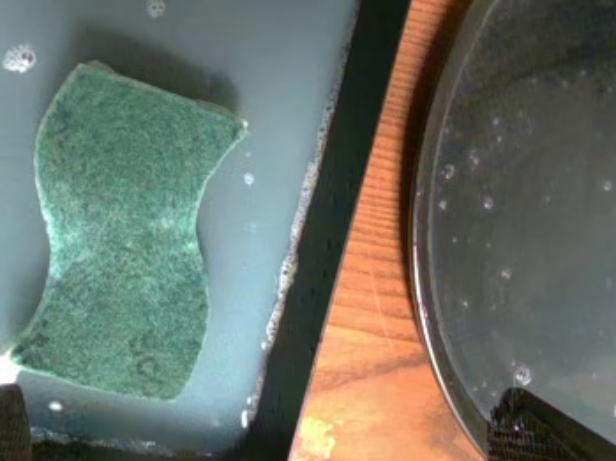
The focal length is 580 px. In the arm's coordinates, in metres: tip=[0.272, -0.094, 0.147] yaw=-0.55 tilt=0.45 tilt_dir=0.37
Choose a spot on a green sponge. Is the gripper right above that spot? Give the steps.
Green sponge: pixel (124, 232)
Going straight down, the gripper lands at: (162, 269)
Offset right in the image ≈ -0.014 m
Offset up in the image ≈ 0.016 m
Image right, in the arm's axes = (cos(yaw), sin(yaw)) = (cos(-0.55), sin(-0.55)) = (0.853, -0.523)
Image up, in the arm's axes = (-sin(yaw), cos(yaw)) = (0.523, 0.853)
Move = offset right · image right + offset up · image up = -0.014 · (0.853, -0.523) + 0.016 · (0.523, 0.853) = (-0.004, 0.021) m
Goal = tip + move = (0.272, -0.094) + (-0.004, 0.021) = (0.268, -0.073) m
Distance to move = √((-0.004)² + 0.021²) = 0.021 m
Lined up (within 0.02 m)? 0.021 ≥ 0.02, so no
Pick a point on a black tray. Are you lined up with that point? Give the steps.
Black tray: pixel (576, 249)
Going straight down, the gripper lands at: (162, 269)
Offset right in the image ≈ 0.212 m
Offset up in the image ≈ -0.001 m
Image right, in the arm's axes = (cos(yaw), sin(yaw)) = (cos(-0.55), sin(-0.55)) = (0.853, -0.523)
Image up, in the arm's axes = (-sin(yaw), cos(yaw)) = (0.523, 0.853)
Move = offset right · image right + offset up · image up = 0.212 · (0.853, -0.523) + (-0.001) · (0.523, 0.853) = (0.180, -0.112) m
Goal = tip + move = (0.272, -0.094) + (0.180, -0.112) = (0.452, -0.206) m
Distance to move = √(0.180² + (-0.112)²) = 0.212 m
Lined up (within 0.02 m)? 0.212 ≥ 0.02, so no
